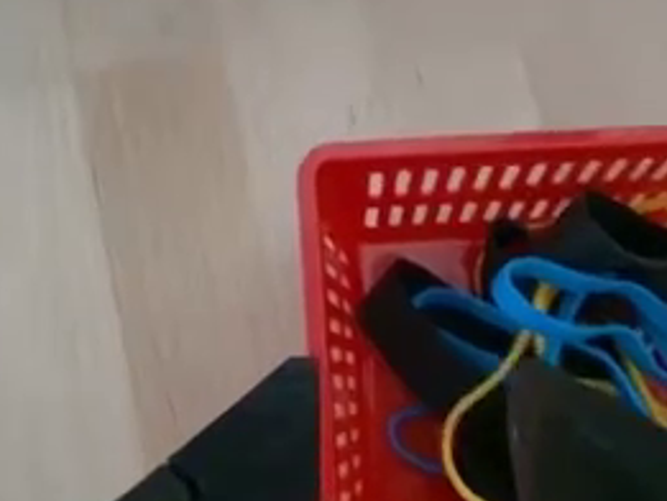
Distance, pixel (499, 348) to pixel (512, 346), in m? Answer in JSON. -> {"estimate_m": 0.006}
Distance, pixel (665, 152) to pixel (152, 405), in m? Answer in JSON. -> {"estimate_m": 0.159}
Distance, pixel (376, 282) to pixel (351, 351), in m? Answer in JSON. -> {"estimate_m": 0.021}
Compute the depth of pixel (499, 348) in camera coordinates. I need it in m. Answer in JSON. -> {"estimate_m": 0.223}
